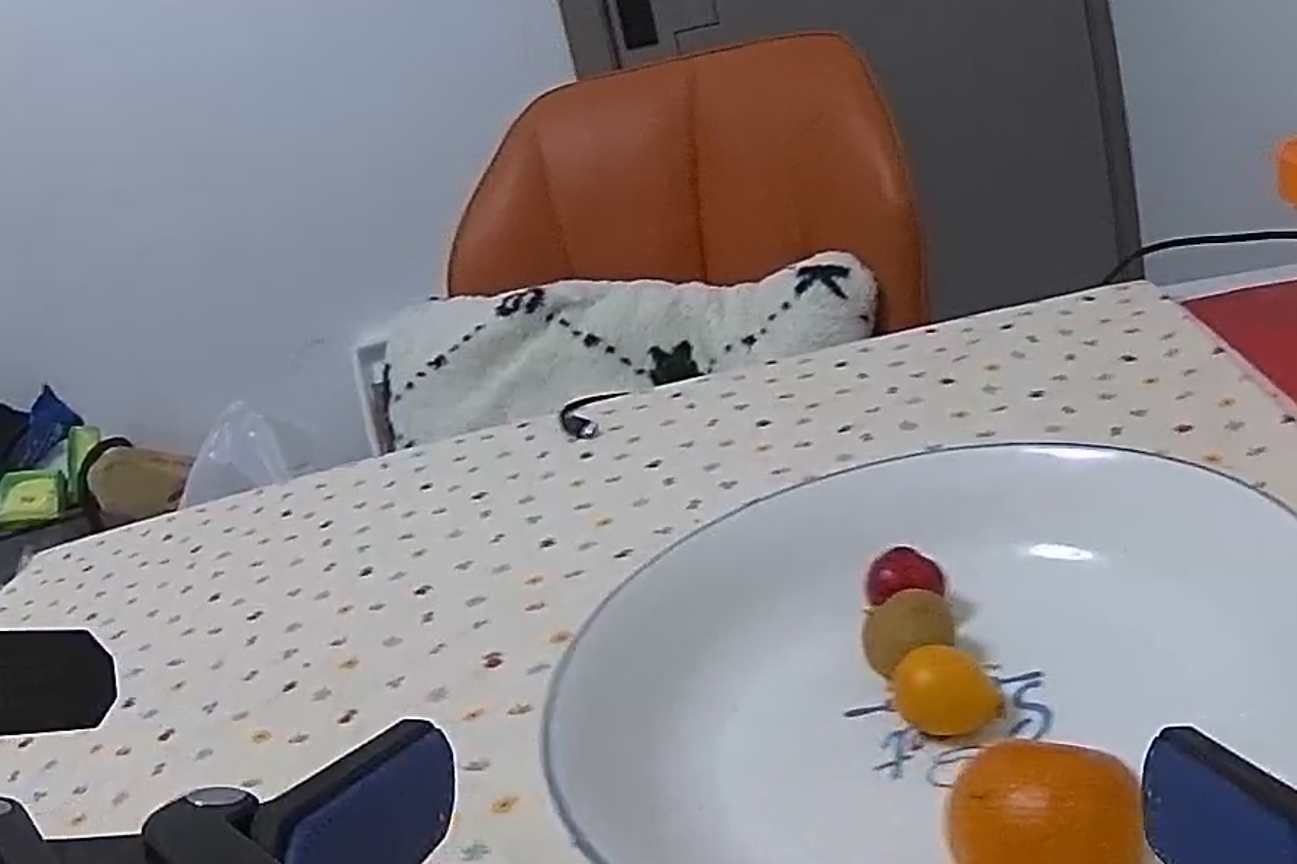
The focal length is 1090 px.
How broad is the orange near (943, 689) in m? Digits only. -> 0.027
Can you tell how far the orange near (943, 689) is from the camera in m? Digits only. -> 0.266
